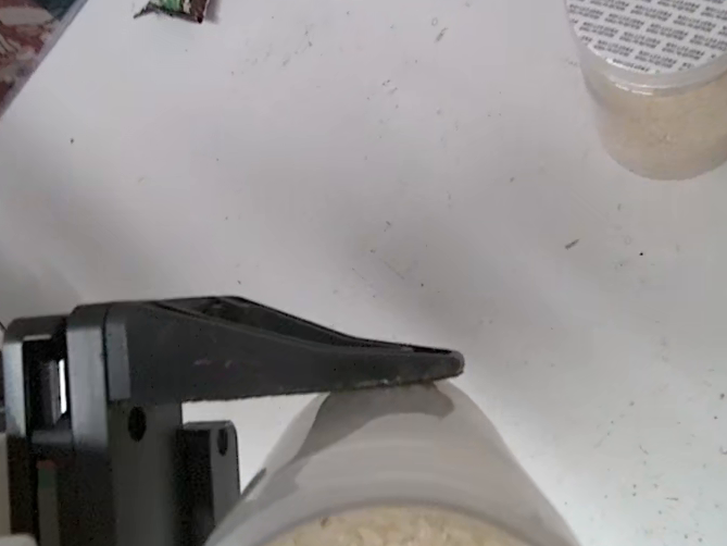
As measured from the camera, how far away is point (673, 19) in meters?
0.290

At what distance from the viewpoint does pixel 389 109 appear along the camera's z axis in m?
0.473

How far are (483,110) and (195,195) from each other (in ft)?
0.678

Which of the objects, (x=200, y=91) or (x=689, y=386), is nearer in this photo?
(x=689, y=386)

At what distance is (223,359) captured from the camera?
0.167m

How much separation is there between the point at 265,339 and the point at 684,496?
0.277 m

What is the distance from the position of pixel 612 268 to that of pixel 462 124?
0.408ft

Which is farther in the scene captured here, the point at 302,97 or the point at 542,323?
the point at 302,97

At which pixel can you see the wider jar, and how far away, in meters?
[672, 103], 0.311 meters

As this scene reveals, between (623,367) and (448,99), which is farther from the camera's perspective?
(448,99)

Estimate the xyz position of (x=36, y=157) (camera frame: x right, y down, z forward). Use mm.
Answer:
(-253, -85, 582)

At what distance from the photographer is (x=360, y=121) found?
0.479m

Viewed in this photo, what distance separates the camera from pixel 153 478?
0.584 ft

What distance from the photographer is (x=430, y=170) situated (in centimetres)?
45.1

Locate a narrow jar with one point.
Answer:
(405, 447)

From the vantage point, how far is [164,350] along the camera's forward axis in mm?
165

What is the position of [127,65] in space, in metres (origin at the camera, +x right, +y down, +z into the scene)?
(-0.179, -0.148, 0.569)

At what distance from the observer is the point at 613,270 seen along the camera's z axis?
0.395 meters

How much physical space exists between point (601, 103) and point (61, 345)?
279mm
